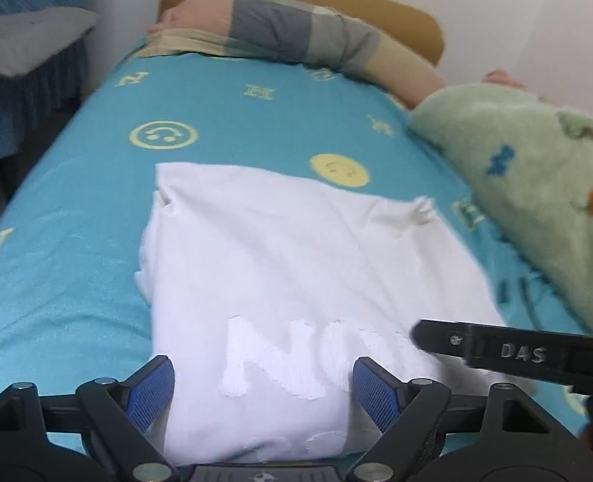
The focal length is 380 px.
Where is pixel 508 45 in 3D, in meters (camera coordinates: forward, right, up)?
(1.070, 0.771, 0.713)

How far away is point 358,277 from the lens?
0.756 ft

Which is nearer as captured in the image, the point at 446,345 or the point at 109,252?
the point at 446,345

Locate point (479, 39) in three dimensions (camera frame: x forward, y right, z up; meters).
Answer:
(1.068, 0.645, 0.706)

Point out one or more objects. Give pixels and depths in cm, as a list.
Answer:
- white garment (286, 274): 21.0 cm

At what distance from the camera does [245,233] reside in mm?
226

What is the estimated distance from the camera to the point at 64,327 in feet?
0.65

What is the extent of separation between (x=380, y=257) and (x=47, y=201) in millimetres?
290

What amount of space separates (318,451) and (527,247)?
0.42m

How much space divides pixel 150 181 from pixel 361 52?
580 millimetres

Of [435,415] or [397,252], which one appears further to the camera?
[397,252]

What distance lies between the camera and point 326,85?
654mm

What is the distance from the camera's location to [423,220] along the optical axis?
338 mm

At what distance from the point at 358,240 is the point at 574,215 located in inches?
12.74

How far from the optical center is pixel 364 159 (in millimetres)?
474

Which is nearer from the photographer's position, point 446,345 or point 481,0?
point 446,345

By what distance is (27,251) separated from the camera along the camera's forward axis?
0.24 meters

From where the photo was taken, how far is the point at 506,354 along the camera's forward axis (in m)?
0.17
